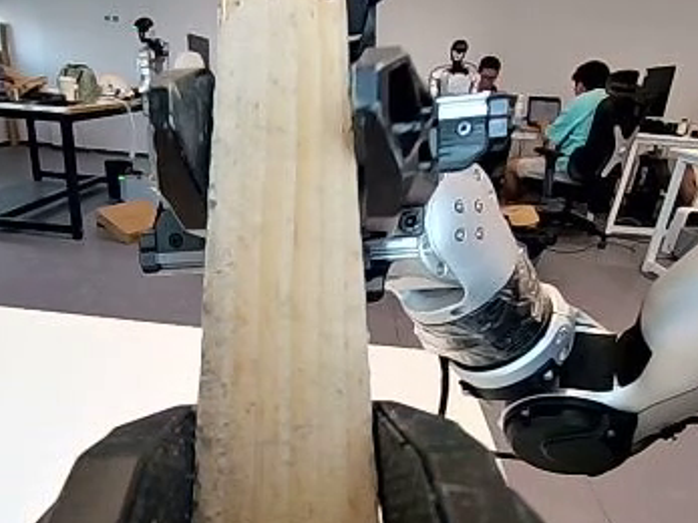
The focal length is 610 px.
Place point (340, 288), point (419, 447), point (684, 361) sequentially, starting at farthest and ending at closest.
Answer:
point (684, 361) > point (340, 288) > point (419, 447)

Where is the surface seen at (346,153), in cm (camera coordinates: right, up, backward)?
(-0.1, 2.1, -13.1)

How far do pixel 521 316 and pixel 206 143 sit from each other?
0.233 metres

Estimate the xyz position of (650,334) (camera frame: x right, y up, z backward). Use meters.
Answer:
(0.155, -0.040, -0.341)

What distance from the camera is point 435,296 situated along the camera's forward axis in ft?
1.025

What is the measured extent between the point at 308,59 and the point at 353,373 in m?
0.077

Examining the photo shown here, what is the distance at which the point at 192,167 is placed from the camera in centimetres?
13.9

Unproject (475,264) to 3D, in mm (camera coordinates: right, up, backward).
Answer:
(59, -3, -305)

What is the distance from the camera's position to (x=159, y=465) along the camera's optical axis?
0.072 metres

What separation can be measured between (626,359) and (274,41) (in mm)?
281

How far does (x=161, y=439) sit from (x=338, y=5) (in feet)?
0.364

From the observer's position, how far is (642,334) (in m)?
0.347

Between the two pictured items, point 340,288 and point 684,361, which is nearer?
point 340,288

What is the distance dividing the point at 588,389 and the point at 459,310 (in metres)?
0.092

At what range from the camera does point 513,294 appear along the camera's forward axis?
323 millimetres

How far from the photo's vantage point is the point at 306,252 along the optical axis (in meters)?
0.110

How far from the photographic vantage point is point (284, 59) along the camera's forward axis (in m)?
0.142

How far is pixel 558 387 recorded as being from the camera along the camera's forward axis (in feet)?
1.141

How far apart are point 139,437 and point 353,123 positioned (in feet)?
0.273

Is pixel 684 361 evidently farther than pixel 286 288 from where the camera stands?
Yes

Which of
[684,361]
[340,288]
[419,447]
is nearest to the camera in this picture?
[419,447]

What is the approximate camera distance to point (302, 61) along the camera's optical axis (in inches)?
5.61
